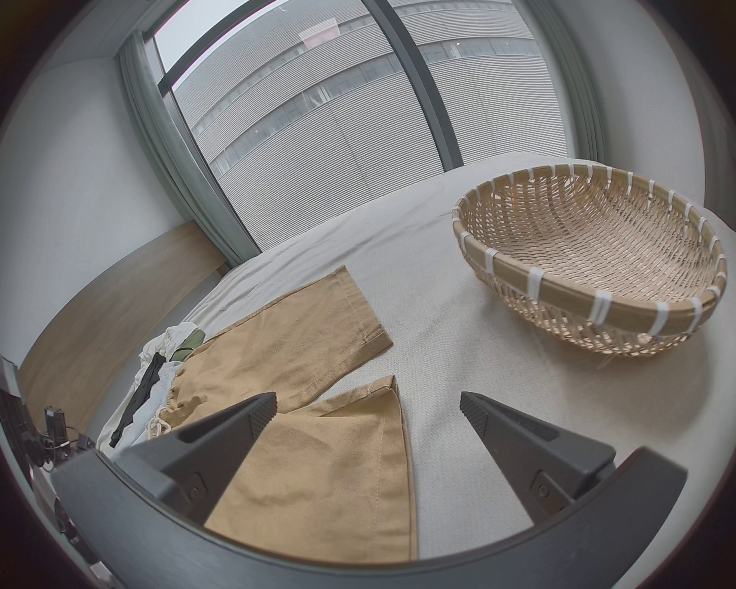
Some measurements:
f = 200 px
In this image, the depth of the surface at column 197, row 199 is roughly 0.937 meters.
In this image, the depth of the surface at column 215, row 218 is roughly 1.041 meters.
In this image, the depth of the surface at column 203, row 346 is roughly 0.381 meters.
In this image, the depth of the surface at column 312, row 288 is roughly 0.385 meters.
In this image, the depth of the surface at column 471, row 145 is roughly 0.830 meters.
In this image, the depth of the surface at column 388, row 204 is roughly 0.712 meters.
